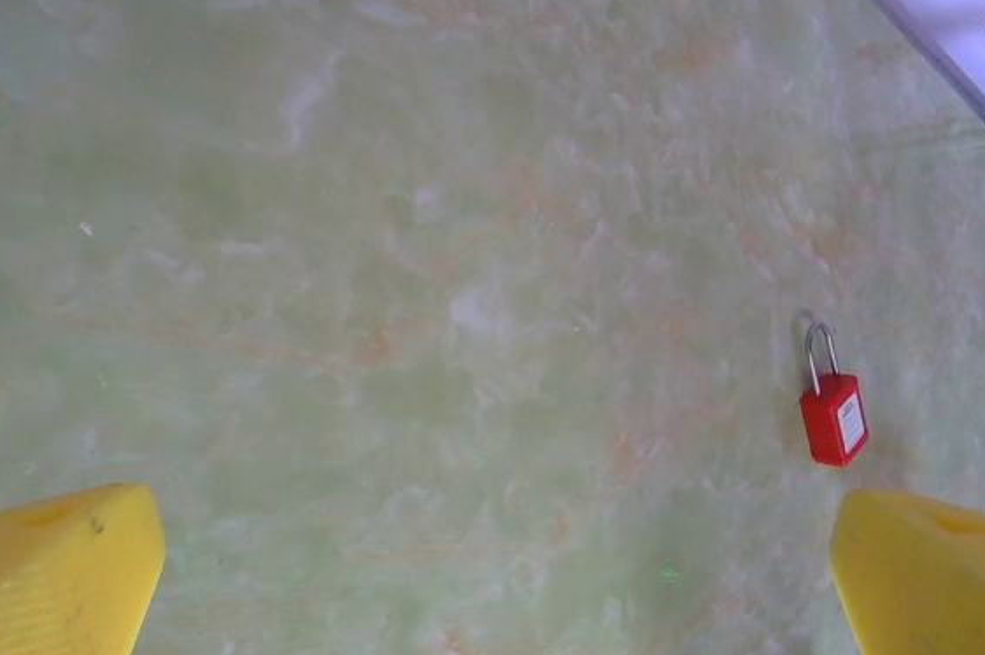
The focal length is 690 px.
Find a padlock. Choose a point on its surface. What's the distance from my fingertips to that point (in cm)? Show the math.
Where the fingertips would meet: pixel (495, 479), depth ≈ 9.5 cm
Padlock: pixel (833, 408), depth ≈ 41.3 cm
Ahead = object depth − fingertip depth = 41.3 − 9.5 = 31.8 cm
Right of the fingertips ≈ 20.8 cm
Down from the fingertips ≈ 5.8 cm
Distance = √(ahead² + right² + down²) = √(31.8² + 20.8² + 5.8²) = 38.4 cm
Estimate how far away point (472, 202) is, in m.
0.277
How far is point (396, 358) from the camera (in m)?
0.253
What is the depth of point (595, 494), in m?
0.313
